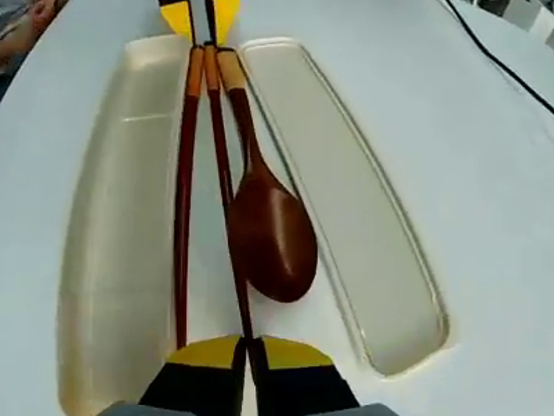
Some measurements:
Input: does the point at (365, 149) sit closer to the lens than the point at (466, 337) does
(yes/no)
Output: no
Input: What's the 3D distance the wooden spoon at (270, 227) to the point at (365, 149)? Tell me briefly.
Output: roughly 8.4 centimeters
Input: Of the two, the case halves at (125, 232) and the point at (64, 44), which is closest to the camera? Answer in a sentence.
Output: The closer one is the case halves at (125, 232).
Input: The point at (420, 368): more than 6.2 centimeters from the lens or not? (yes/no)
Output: yes
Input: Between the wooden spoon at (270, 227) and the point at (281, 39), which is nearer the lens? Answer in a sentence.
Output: It looks like the wooden spoon at (270, 227) is nearer.
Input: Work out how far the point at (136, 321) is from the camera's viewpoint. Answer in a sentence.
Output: It's 11.5 centimeters away.
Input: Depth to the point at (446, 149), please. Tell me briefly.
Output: Roughly 18.1 centimeters from the viewpoint.
